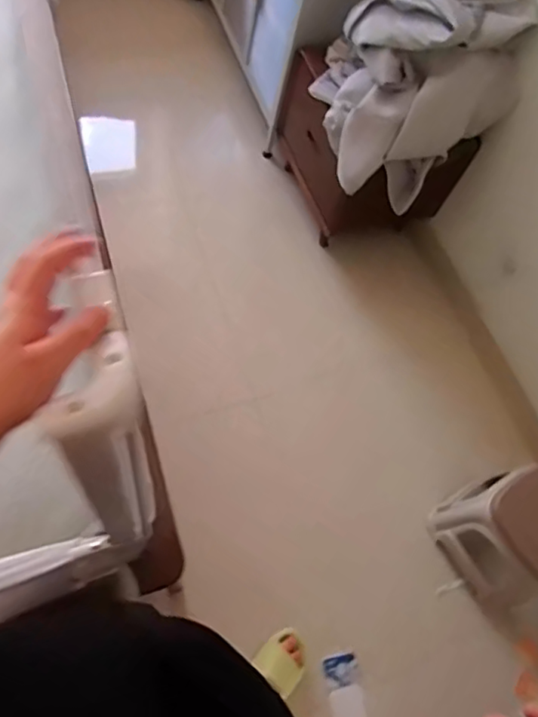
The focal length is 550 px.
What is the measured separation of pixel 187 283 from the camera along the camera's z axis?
2.31m

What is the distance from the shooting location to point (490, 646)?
1.54m

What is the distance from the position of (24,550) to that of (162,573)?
31.8 centimetres

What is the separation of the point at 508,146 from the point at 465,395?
2.860 ft

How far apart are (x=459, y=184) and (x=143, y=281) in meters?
1.36

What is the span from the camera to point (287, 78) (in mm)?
1822

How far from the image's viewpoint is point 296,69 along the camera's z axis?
1780 mm

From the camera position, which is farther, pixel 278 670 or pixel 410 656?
pixel 410 656

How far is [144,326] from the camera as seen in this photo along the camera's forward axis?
2350 mm

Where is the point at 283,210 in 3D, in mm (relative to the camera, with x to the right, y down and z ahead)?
(56, -577, 2129)

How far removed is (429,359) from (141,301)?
4.140 ft

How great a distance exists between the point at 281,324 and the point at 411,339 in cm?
52.9

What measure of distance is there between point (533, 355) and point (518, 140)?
0.70 meters

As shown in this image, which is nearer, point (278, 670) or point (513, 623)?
point (278, 670)

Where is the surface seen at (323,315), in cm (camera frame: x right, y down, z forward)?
(22.2, -17.7, 224.6)

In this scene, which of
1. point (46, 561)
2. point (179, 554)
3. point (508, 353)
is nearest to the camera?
point (46, 561)

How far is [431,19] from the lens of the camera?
1.35m

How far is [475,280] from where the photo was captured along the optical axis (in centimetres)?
197.9

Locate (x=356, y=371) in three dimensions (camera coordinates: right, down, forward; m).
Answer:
(0.358, 0.051, 2.252)

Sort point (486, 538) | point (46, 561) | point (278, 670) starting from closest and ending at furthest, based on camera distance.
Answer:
point (46, 561), point (278, 670), point (486, 538)

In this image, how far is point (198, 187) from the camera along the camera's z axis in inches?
93.41

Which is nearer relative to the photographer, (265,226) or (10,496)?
(10,496)

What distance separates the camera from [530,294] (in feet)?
6.21
